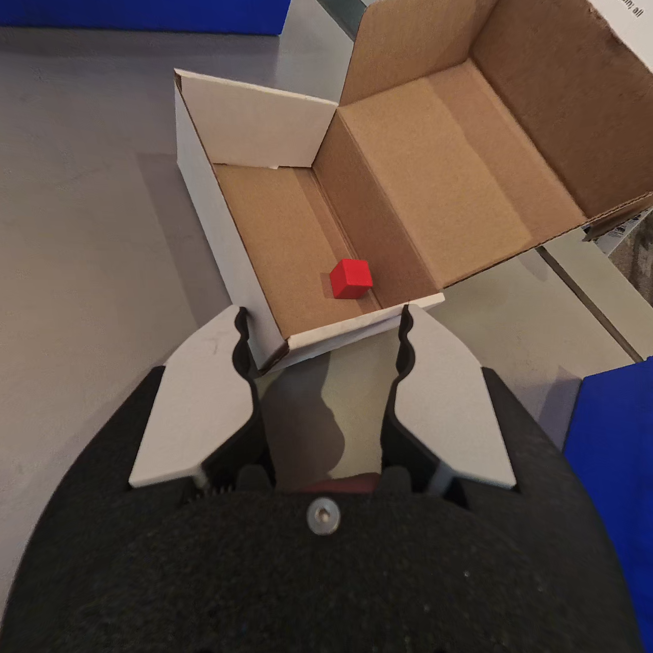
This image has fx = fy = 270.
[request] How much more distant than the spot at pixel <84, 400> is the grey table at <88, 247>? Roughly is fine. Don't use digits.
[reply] two centimetres
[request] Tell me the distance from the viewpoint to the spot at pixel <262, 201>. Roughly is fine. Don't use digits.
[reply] twenty centimetres
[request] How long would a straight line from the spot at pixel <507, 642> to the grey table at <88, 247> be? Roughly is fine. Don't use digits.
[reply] twenty centimetres
